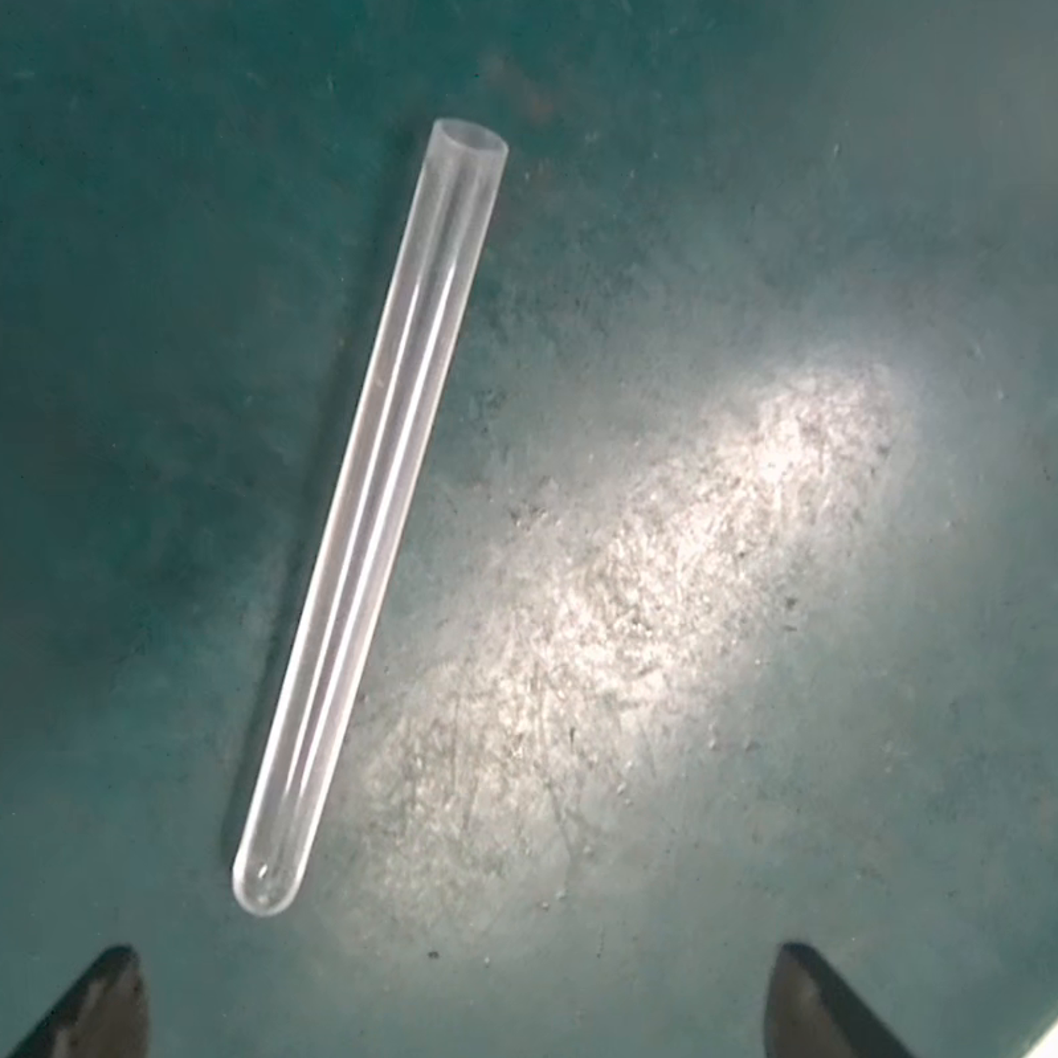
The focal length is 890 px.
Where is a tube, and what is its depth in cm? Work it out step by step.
Location: (464, 155)
Edge pixels: (257, 915), (474, 125)
Size in the image = sqrt((474 - 257)**2 + (915 - 125)**2) = 819 px
Physical size ~ 16.0 cm
Depth = focal length * physical size / size in the image = 890 * 16.0 / 819 = 17.4 cm
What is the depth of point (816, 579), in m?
0.212
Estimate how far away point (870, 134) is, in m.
0.202
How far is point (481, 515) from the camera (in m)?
0.190
